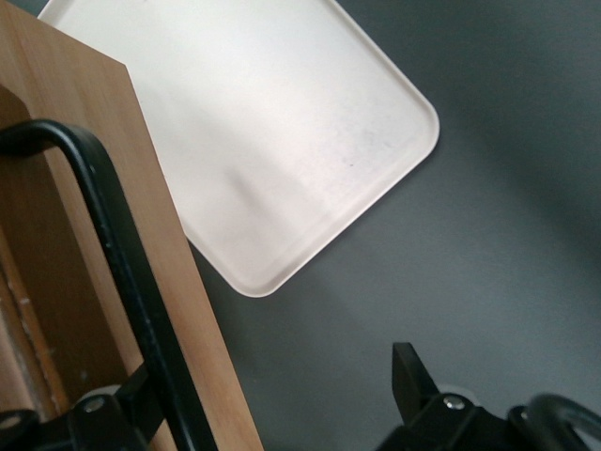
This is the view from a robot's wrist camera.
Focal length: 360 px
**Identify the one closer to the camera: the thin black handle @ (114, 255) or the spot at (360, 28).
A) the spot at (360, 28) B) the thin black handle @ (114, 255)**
B

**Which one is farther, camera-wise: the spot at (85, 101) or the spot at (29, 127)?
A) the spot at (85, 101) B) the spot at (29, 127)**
A

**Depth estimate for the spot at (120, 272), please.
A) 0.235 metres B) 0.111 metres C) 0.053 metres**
B

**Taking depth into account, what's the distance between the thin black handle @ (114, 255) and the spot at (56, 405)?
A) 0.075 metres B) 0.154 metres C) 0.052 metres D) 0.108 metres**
C

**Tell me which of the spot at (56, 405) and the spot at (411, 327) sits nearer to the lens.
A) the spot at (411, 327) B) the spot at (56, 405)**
B

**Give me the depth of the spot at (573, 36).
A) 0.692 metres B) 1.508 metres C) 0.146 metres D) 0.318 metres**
D

